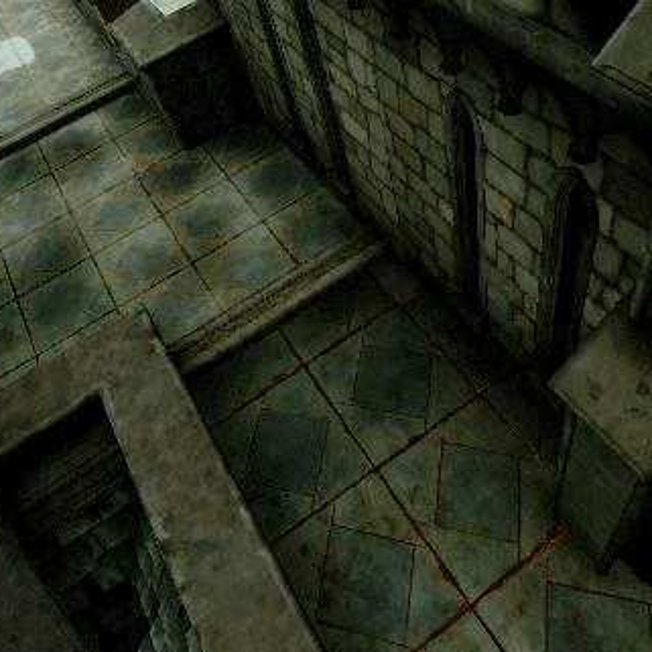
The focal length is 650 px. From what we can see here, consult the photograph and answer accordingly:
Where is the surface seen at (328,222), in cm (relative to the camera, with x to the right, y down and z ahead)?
(2, -128, 766)

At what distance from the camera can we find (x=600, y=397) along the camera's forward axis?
340cm

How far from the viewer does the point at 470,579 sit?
553cm

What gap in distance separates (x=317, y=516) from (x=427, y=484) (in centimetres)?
100

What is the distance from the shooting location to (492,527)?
5.69 metres

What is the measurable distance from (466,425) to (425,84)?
3206mm

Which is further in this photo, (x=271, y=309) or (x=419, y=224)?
(x=271, y=309)

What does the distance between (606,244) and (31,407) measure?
5327mm

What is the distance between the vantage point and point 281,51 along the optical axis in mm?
6552

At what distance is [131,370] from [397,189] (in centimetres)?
308

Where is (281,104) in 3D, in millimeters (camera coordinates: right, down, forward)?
(-557, -2780, 7763)

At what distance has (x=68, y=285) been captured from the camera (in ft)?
26.2

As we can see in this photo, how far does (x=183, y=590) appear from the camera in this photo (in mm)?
5263

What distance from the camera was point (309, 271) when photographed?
728cm

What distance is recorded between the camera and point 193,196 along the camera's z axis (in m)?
8.36

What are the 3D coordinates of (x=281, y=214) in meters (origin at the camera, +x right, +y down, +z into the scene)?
(-0.55, -1.41, 7.88)

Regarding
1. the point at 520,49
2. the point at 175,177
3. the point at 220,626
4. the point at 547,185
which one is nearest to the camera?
the point at 520,49

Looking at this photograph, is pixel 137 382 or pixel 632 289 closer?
pixel 632 289

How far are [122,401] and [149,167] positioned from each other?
3.94m

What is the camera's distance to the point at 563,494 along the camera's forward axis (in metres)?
5.05

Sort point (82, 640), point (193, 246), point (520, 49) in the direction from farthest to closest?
1. point (193, 246)
2. point (82, 640)
3. point (520, 49)

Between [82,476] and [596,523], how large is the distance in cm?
479
